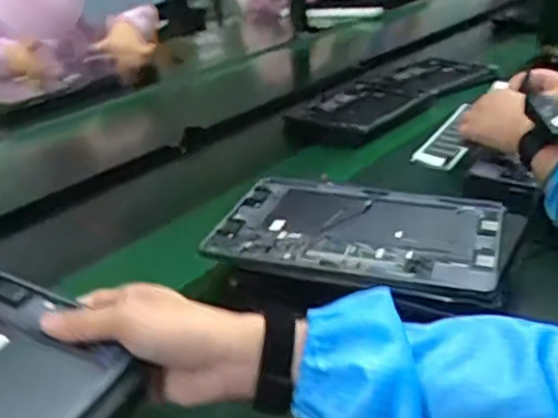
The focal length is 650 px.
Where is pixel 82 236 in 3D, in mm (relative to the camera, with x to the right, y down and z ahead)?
(-283, 40, 942)

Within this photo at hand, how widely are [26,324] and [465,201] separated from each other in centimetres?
40.9

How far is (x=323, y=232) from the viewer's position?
1.947 feet

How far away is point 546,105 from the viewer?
0.700 metres

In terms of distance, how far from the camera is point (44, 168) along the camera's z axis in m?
1.557

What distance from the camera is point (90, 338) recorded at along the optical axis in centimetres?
42.2

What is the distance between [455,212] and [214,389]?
310 millimetres

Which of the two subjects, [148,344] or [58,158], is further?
[58,158]

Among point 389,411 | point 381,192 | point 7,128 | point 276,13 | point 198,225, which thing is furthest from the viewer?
point 276,13

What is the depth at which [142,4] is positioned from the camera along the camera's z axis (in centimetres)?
143.8

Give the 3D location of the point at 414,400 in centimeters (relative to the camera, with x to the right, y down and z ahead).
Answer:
(8.2, 11.5, 38.6)

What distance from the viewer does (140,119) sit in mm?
1525

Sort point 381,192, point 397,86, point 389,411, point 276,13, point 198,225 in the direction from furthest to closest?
1. point 276,13
2. point 397,86
3. point 198,225
4. point 381,192
5. point 389,411

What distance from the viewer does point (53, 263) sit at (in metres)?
0.946

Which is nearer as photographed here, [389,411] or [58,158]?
[389,411]

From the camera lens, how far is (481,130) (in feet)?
2.753

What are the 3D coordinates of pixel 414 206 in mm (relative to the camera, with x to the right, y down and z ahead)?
(134, -2, 633)

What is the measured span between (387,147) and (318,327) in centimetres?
64.5

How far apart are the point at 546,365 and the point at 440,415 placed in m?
0.074

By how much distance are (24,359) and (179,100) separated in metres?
1.160

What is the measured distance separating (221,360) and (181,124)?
1.206m

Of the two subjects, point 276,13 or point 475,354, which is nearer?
point 475,354

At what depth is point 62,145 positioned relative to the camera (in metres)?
1.536
